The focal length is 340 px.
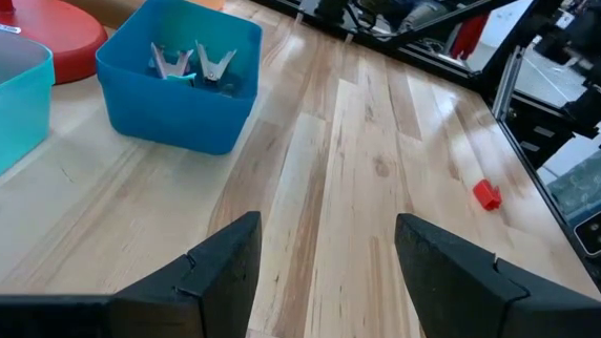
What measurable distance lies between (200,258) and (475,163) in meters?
0.500

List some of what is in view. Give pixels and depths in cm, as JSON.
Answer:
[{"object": "staple removers", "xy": [182, 66], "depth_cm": 38.0}]

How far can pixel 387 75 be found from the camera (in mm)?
637

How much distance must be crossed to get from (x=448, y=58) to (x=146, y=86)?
0.709 meters

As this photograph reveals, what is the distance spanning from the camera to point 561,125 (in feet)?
2.515

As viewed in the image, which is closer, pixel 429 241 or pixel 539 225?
pixel 429 241

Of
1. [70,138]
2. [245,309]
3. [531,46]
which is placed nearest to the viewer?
[245,309]

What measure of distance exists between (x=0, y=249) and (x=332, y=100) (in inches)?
15.35

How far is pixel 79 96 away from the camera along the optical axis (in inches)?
12.41

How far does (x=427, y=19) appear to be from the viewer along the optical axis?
2.300 ft

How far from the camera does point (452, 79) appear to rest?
0.745 m

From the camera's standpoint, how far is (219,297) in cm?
6.6

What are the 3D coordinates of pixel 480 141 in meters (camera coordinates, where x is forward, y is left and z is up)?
(0.555, -0.295, 0.045)

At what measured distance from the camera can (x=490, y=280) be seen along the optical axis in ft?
0.209

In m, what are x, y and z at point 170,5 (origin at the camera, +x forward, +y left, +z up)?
(0.388, 0.148, 0.186)

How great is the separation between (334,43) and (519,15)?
0.366 metres

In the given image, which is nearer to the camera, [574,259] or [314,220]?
[314,220]

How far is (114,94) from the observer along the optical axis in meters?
0.266
